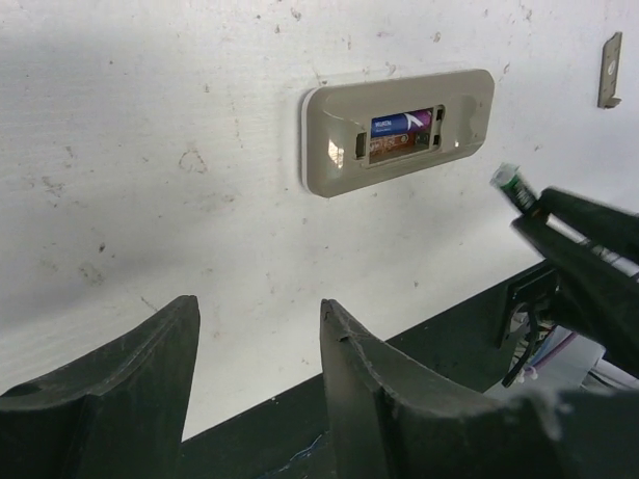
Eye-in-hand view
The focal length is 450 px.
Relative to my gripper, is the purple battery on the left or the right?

right

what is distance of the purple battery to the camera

about 0.22 meters

